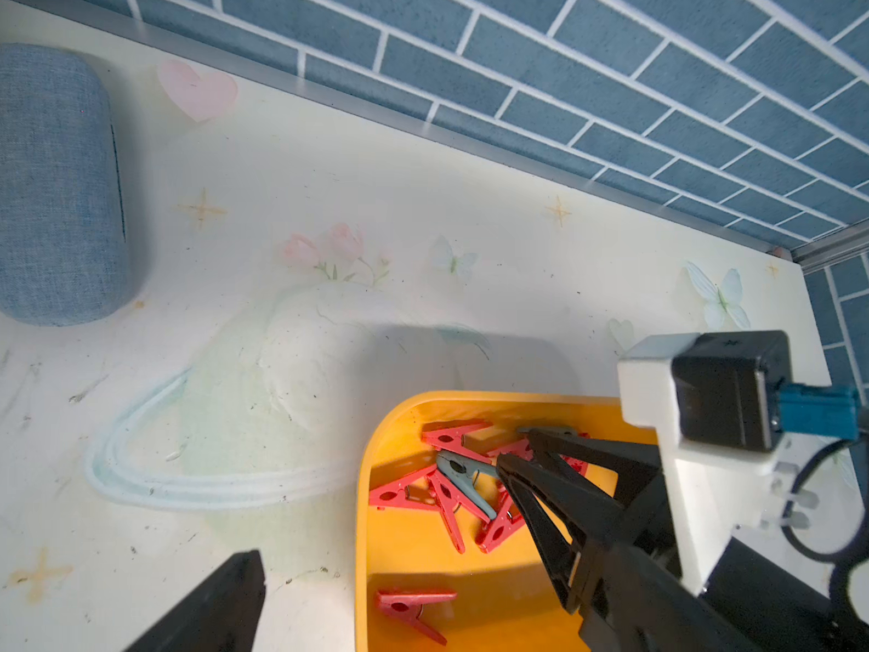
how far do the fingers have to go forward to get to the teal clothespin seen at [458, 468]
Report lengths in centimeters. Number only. 13.3
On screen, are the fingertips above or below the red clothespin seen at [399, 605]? Above.
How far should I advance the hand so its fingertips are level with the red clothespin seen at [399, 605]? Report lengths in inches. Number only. 3.2
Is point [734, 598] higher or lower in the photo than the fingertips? Lower.
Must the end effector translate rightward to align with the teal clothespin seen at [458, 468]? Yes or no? Yes.
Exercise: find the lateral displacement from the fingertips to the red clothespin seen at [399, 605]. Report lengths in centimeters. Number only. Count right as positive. -2.3
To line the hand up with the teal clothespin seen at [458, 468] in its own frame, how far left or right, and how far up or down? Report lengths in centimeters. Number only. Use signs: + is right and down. [1.7, 10.3]
